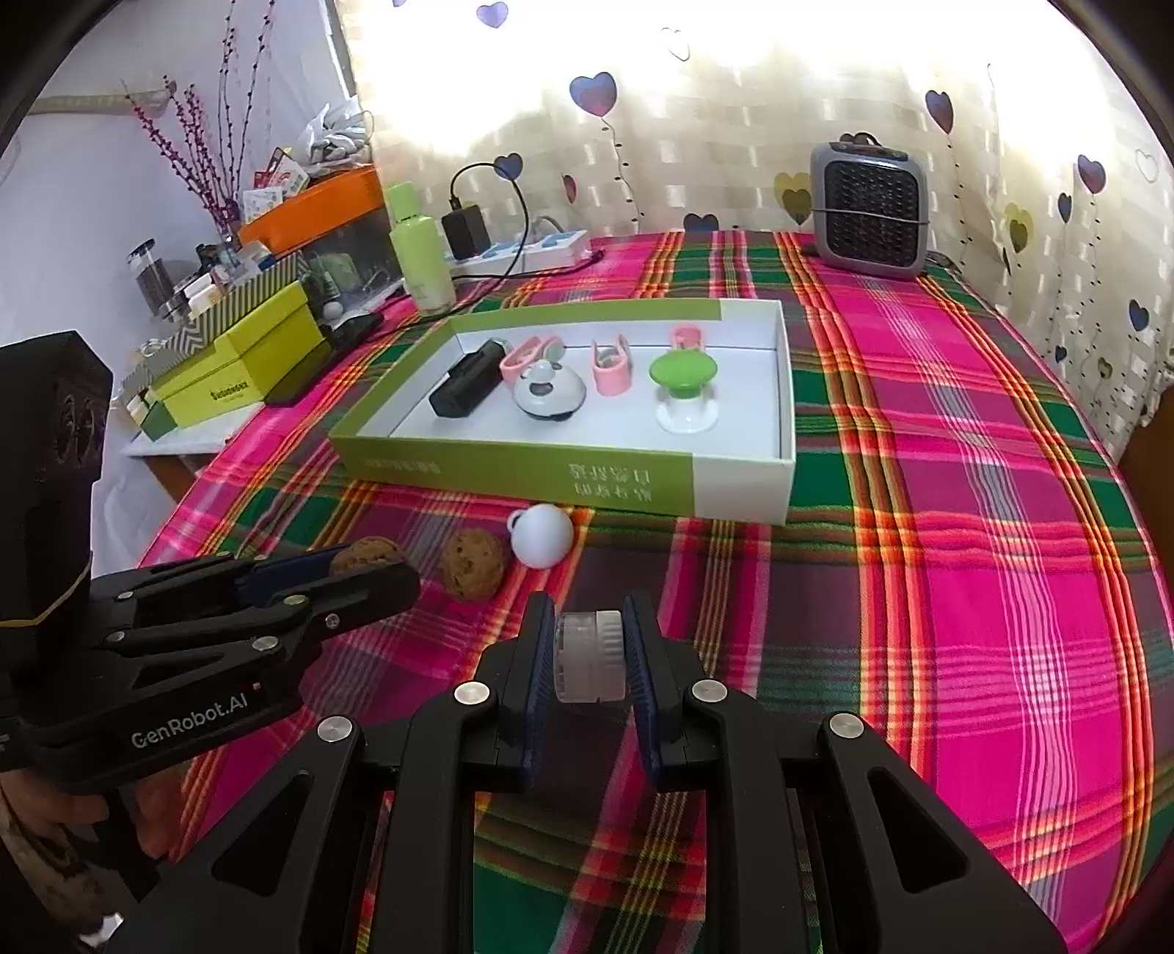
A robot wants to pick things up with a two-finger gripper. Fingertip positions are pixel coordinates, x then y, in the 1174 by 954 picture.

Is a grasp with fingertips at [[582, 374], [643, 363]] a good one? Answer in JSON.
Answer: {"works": true}

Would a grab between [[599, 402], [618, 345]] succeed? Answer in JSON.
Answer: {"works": false, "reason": "blocked"}

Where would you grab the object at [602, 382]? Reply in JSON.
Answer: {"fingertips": [[578, 368], [649, 379]]}

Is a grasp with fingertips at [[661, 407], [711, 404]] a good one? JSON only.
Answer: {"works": false, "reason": "too_narrow"}

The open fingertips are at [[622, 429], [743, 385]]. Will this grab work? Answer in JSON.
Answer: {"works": true}

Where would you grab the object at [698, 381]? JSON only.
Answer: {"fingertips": [[635, 409], [738, 402]]}

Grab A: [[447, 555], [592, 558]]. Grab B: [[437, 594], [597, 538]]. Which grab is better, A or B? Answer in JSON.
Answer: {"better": "A", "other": "blocked"}

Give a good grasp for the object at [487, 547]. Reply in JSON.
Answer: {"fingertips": [[506, 528], [596, 578]]}

